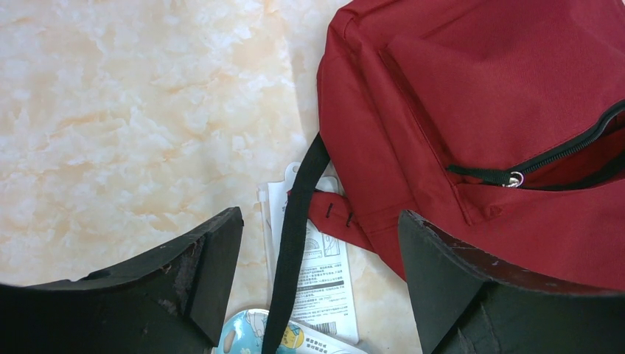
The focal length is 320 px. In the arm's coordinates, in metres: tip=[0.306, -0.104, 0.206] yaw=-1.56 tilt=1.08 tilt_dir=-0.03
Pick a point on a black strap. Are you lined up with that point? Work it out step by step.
Black strap: at (295, 251)
Where the gripper would land, going straight down: (305, 231)
Error right in the picture ≈ -0.009 m
Error up in the picture ≈ -0.018 m
Picture right, in the arm's axes = (cos(yaw), sin(yaw)) = (cos(-1.56), sin(-1.56)) = (0.011, -1.000)
Picture up, in the arm's axes = (-sin(yaw), cos(yaw)) = (1.000, 0.011)
Move = error right · picture right + error up · picture up = -0.009 · (0.011, -1.000) + (-0.018) · (1.000, 0.011) = (-0.018, 0.009) m
Target = tip + move = (0.306, -0.104) + (-0.018, 0.009) = (0.288, -0.095) m
Distance to move = √((-0.018)² + 0.009²) = 0.02012 m
Lined up (within 0.02 m)? 0.02012 ≥ 0.02, so no
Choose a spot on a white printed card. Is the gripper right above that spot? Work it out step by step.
White printed card: at (328, 280)
Where the gripper would land, going straight down: (305, 231)
Error right in the picture ≈ 0.025 m
Error up in the picture ≈ -0.048 m
Picture right, in the arm's axes = (cos(yaw), sin(yaw)) = (cos(-1.56), sin(-1.56)) = (0.011, -1.000)
Picture up, in the arm's axes = (-sin(yaw), cos(yaw)) = (1.000, 0.011)
Move = error right · picture right + error up · picture up = 0.025 · (0.011, -1.000) + (-0.048) · (1.000, 0.011) = (-0.048, -0.026) m
Target = tip + move = (0.306, -0.104) + (-0.048, -0.026) = (0.258, -0.130) m
Distance to move = √((-0.048)² + (-0.026)²) = 0.055 m
Lined up (within 0.02 m)? 0.055 ≥ 0.02, so no
